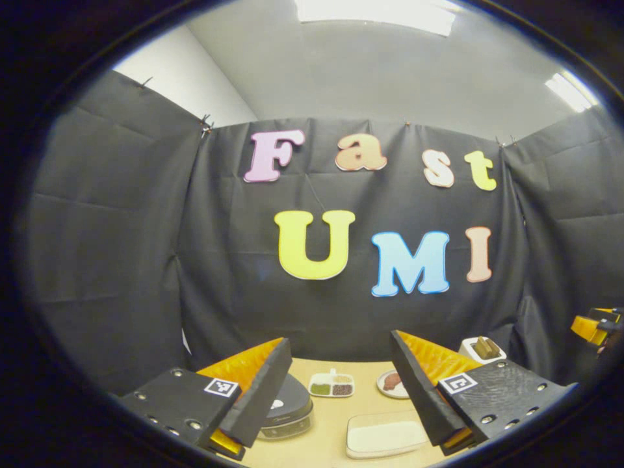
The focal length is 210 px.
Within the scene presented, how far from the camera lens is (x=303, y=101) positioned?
207.5 centimetres

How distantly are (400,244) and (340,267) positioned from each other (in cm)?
29.3

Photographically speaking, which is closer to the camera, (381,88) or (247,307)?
(247,307)

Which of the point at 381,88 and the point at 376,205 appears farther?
the point at 381,88

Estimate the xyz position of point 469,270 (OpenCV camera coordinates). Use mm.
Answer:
(772, 200, 794)

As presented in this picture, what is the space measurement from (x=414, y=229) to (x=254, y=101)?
8.651ft

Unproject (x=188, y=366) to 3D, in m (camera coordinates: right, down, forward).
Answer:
(-0.719, 0.803, 0.760)

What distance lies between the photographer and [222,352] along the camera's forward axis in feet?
2.798

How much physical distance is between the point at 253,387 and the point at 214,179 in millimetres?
1124

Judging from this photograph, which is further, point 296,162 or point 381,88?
point 381,88

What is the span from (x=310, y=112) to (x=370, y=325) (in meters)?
2.676

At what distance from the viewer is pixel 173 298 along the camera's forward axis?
32.81 inches

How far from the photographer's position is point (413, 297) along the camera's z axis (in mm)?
811

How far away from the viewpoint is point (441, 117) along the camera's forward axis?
162.4cm

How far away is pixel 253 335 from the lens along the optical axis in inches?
33.77

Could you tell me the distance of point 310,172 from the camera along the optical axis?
37.21 inches

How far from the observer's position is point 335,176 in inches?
36.63
